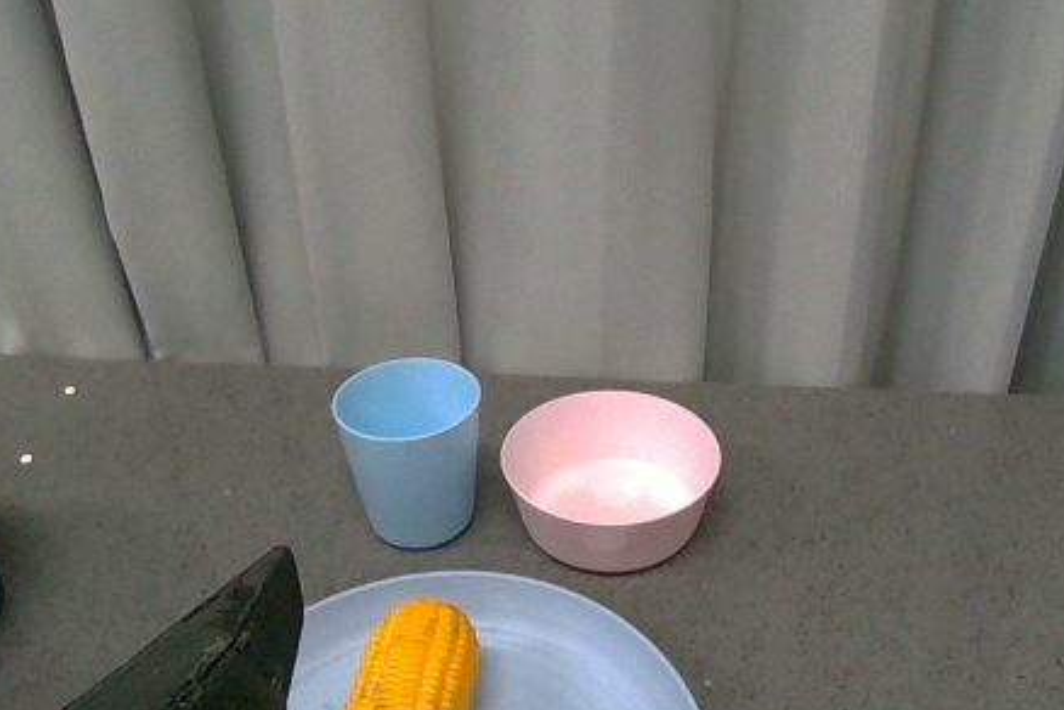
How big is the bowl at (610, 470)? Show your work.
Actual span ≈ 11.5 cm
Opposite edges: (506, 481), (715, 481)
Span in the image = 715 - 506 = 209 px
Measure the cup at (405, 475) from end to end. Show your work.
Actual span ≈ 10.5 cm
Opposite edges: (405, 358), (405, 548)
Span in the image = 548 - 358 = 190 px
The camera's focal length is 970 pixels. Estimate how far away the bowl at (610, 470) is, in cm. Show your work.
Depth = focal length * actual span / span in the image = 970 * 11.5 / 209 = 53.4 cm
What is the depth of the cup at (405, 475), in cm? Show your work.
Depth = focal length * actual span / span in the image = 970 * 10.5 / 190 = 53.6 cm
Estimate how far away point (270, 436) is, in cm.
62.3
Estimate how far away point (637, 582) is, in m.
0.509
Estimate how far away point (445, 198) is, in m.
0.638
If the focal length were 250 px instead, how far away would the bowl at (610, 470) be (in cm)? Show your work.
Depth = focal length * actual span / span in the image = 250 * 11.5 / 209 = 13.8 cm
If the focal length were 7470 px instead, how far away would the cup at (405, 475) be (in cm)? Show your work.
Depth = focal length * actual span / span in the image = 7470 * 10.5 / 190 = 412.8 cm
